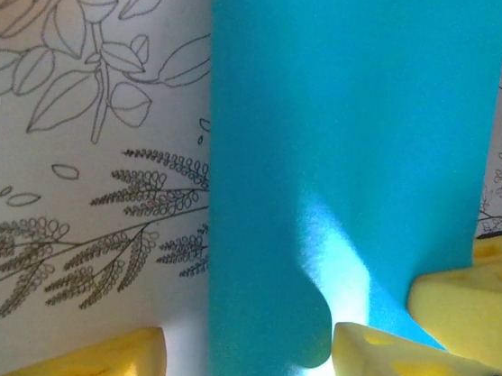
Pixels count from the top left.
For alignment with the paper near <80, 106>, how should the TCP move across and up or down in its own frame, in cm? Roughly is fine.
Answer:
left: 4 cm, up: 6 cm
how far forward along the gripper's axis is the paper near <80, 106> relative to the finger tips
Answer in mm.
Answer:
8 mm
